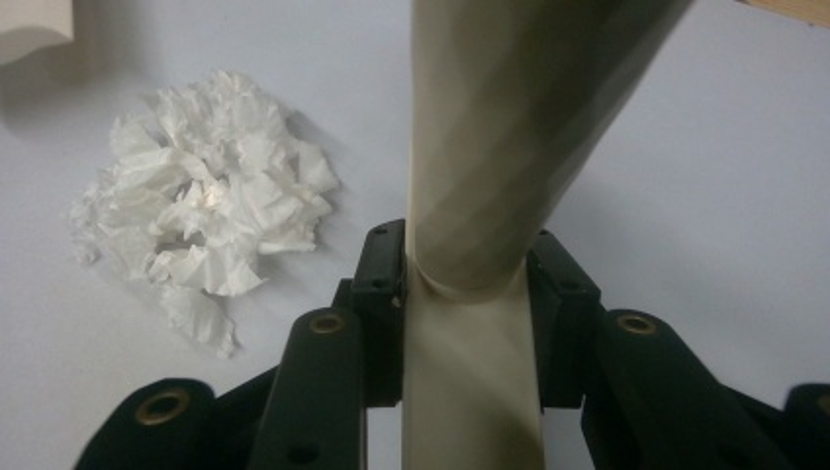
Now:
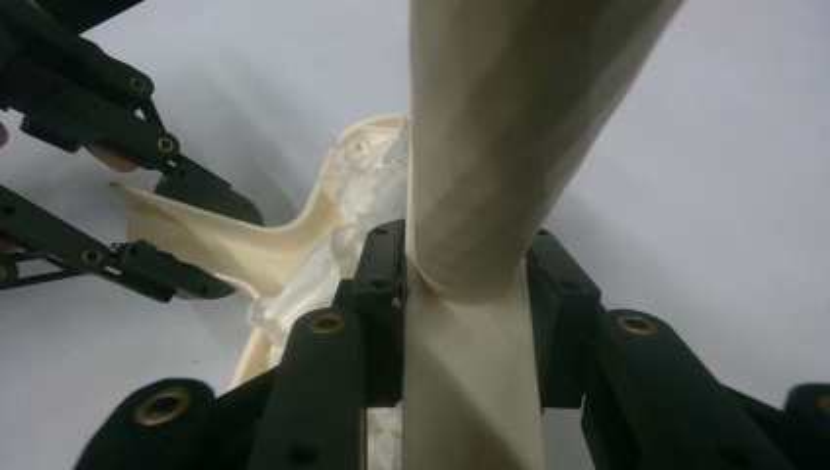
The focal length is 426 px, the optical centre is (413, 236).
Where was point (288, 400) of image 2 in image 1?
on the gripper
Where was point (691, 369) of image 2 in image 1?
on the gripper
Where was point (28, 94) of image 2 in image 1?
out of view
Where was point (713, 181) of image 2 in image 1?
[309, 56]
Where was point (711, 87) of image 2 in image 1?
out of view
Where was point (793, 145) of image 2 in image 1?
[372, 21]
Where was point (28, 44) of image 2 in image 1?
out of view
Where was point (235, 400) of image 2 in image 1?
on the gripper
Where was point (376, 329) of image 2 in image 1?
on the gripper
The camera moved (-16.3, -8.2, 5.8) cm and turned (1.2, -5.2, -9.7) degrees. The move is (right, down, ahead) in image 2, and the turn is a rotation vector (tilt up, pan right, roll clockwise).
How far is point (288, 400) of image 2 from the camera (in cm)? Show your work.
Match in image 1: it moves with the camera, so can't triangulate
Depth: about 5.7 cm
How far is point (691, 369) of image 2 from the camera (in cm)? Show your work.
Match in image 1: it moves with the camera, so can't triangulate
Depth: about 6.1 cm
